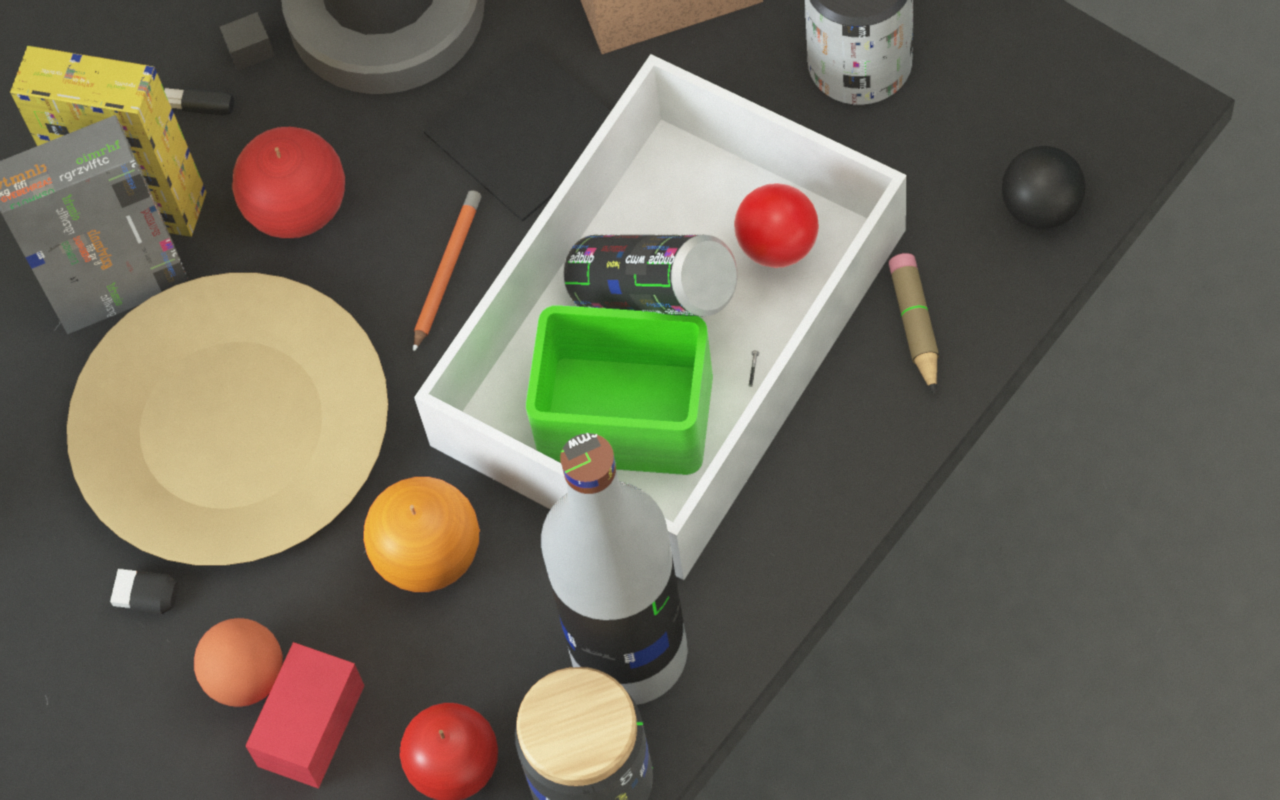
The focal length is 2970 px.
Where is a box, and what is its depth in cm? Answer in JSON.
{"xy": [88, 224], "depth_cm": 196.1}
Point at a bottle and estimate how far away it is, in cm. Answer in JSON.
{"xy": [614, 574], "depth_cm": 173.6}
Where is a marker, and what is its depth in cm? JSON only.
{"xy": [915, 316], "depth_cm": 200.1}
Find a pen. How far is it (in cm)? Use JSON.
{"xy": [446, 267], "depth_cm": 205.5}
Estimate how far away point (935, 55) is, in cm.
211.1
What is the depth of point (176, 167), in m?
2.034
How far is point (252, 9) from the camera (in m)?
2.172
